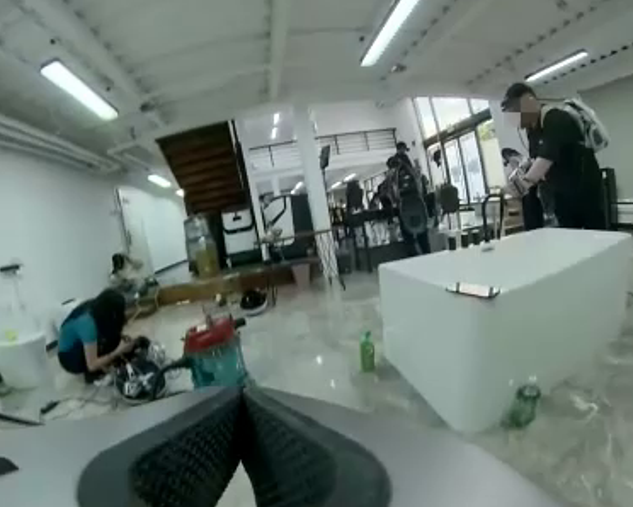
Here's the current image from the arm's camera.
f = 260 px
What's the distance from my viewpoint to the point at <41, 284>? Answer in metres.
Roughly 1.82m
What's the distance from my viewpoint to the point at <242, 176>? Answer in metres.
Roughly 4.34m
What's the distance from my viewpoint to the point at <123, 184>? Answer in metres.
Roughly 4.01m
What's the distance from my viewpoint to the point at <232, 67>? Answer in metres.
Roughly 2.51m
What's the distance from my viewpoint to the point at <215, 109>? Answer in metres.
Roughly 3.17m
What's the distance from my viewpoint to the point at <191, 131>? Answer in metres.
Roughly 3.45m
distance the point at <191, 131> and the point at <232, 67>
Answer in metres.
Roughly 1.39m
